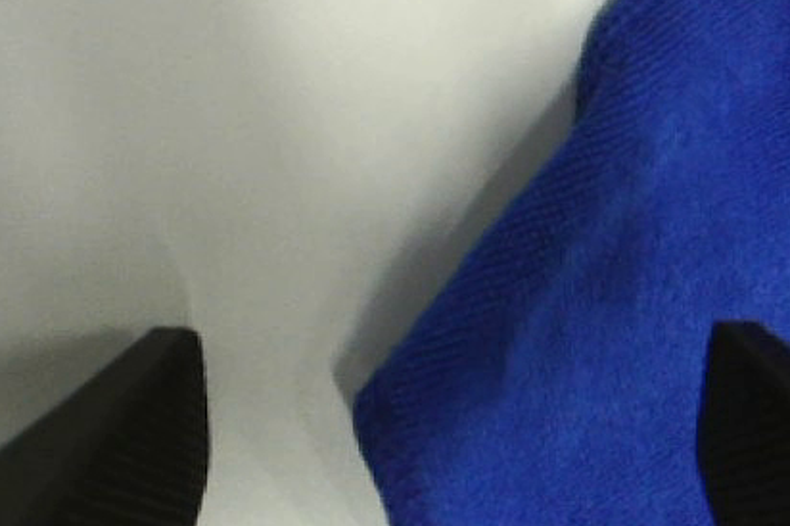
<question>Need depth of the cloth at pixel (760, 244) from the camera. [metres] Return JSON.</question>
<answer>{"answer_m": 0.161}</answer>
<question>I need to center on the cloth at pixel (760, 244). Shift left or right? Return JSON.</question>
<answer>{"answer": "right"}</answer>
